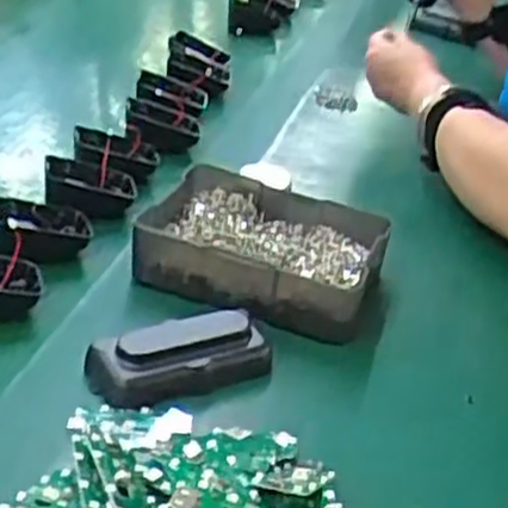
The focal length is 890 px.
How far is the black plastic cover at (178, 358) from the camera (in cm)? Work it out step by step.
Opposite edges: (85, 379), (266, 340)
Physical size ≈ 10.9 cm
Apparent size = √((266 - 85)² + (379 - 340)²) = 185 px
Distance = focal length × physical size / apparent size = 890 × 10.9 / 185 = 52.4 cm
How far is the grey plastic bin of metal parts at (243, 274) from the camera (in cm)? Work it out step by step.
Opposite edges: (138, 216), (372, 289)
Physical size ≈ 17.6 cm
Apparent size = √((372 - 138)² + (289 - 216)²) = 245 px
Distance = focal length × physical size / apparent size = 890 × 17.6 / 245 = 63.9 cm
